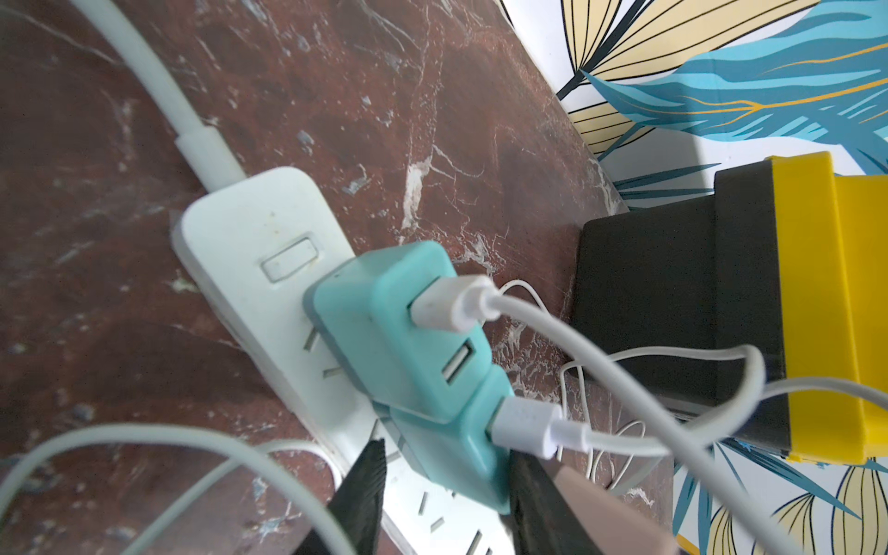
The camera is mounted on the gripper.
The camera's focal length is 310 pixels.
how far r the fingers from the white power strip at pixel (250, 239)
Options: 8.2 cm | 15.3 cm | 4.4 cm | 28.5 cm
8.2 cm
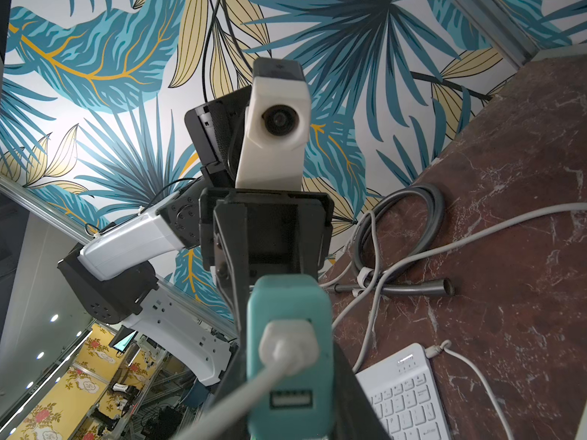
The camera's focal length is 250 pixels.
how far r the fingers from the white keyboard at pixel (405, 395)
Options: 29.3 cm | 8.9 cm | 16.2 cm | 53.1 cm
29.3 cm
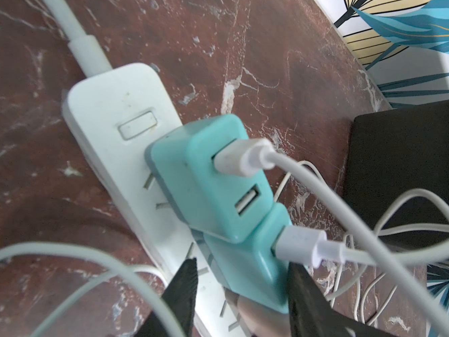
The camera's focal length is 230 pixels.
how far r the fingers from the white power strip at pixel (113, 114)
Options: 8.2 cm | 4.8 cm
8.2 cm
